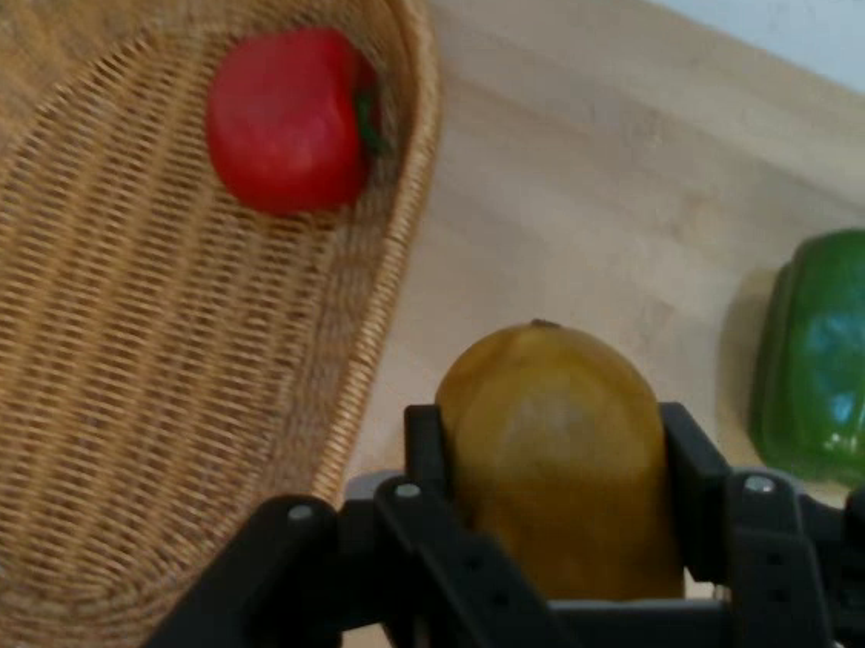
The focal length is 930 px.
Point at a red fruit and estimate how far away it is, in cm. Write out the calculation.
Position in the image: (292, 114)
Edge pixels: (287, 32), (296, 210)
Size in the image = √((296 - 287)² + (210 - 32)²) = 178 px
True size ≈ 7.0 cm
Depth = focal length × true size / size in the image = 930 × 7.0 / 178 = 36.6 cm
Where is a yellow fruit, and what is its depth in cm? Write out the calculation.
Position in the image: (549, 416)
Edge pixels: (453, 487), (664, 447)
Size in the image = √((664 - 453)² + (487 - 447)²) = 215 px
True size ≈ 3.7 cm
Depth = focal length × true size / size in the image = 930 × 3.7 / 215 = 16.0 cm
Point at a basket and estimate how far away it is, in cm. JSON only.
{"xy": [125, 357], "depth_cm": 41.1}
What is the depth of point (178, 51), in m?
0.45
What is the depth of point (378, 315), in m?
0.33
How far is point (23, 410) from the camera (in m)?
0.41
